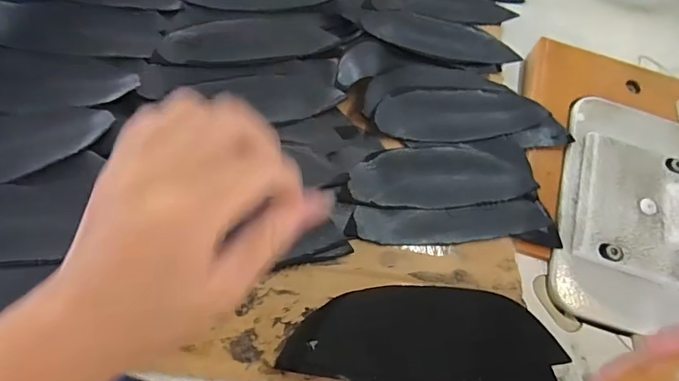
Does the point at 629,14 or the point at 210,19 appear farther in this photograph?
the point at 629,14

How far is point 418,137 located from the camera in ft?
1.13

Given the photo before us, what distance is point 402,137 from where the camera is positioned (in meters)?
0.34

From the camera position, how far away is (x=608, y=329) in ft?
1.00

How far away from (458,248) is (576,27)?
29.3 centimetres

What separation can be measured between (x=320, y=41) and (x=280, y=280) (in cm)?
19.2

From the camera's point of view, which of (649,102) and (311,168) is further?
(649,102)

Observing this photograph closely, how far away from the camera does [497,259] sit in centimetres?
31.3

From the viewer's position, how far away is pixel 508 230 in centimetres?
32.1

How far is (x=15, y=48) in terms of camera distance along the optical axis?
321mm

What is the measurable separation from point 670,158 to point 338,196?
25.6 centimetres

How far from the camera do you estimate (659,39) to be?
0.46m

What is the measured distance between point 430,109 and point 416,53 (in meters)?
0.06

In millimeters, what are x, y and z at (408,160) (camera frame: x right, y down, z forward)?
(51, -22, 337)

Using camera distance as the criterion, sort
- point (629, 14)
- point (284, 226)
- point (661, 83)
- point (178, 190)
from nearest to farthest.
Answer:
point (178, 190) < point (284, 226) < point (661, 83) < point (629, 14)

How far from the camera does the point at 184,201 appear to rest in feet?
0.53

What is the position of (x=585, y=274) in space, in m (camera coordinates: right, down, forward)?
(0.172, 0.059, 0.320)

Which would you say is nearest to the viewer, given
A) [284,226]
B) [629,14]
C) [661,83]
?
[284,226]

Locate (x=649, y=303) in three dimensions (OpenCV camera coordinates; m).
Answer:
(0.217, 0.079, 0.320)

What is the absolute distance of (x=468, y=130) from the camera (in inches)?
13.86

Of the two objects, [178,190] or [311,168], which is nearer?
[178,190]

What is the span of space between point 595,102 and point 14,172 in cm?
41.6

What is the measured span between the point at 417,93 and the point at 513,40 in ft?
0.45
